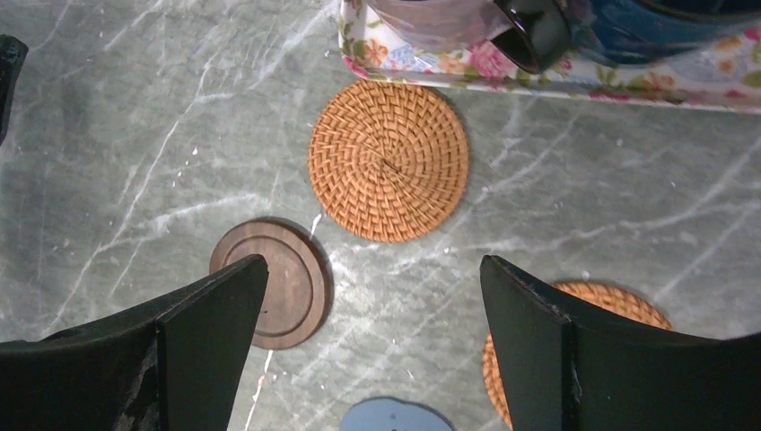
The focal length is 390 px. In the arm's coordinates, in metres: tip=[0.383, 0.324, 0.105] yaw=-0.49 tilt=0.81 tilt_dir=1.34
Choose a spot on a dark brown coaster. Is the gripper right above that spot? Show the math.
Dark brown coaster: pixel (294, 309)
Going straight down, the gripper lands at: (417, 232)
Offset right in the picture ≈ -0.082 m
Offset up in the picture ≈ -0.055 m
Picture right, in the arm's axes = (cos(yaw), sin(yaw)) = (cos(-0.49), sin(-0.49)) = (0.882, -0.471)
Picture up, in the arm's axes = (-sin(yaw), cos(yaw)) = (0.471, 0.882)
Move = offset right × picture right + offset up × picture up = -0.082 × (0.882, -0.471) + (-0.055) × (0.471, 0.882) = (-0.098, -0.010) m
New position = tip + move = (0.383, 0.324) + (-0.098, -0.010) = (0.285, 0.314) m
Distance to move = √((-0.098)² + (-0.010)²) = 0.099 m
Lined up (within 0.02 m)? 0.099 ≥ 0.02, so no
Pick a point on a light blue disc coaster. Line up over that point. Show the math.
Light blue disc coaster: pixel (379, 413)
Going straight down, the gripper lands at: (417, 232)
Offset right in the picture ≈ -0.027 m
Offset up in the picture ≈ -0.124 m
Picture right, in the arm's axes = (cos(yaw), sin(yaw)) = (cos(-0.49), sin(-0.49)) = (0.882, -0.471)
Picture up, in the arm's axes = (-sin(yaw), cos(yaw)) = (0.471, 0.882)
Move = offset right × picture right + offset up × picture up = -0.027 × (0.882, -0.471) + (-0.124) × (0.471, 0.882) = (-0.082, -0.097) m
New position = tip + move = (0.383, 0.324) + (-0.082, -0.097) = (0.301, 0.227) m
Distance to move = √((-0.082)² + (-0.097)²) = 0.127 m
Lined up to begin with (within 0.02 m)? 0.127 ≥ 0.02, so no
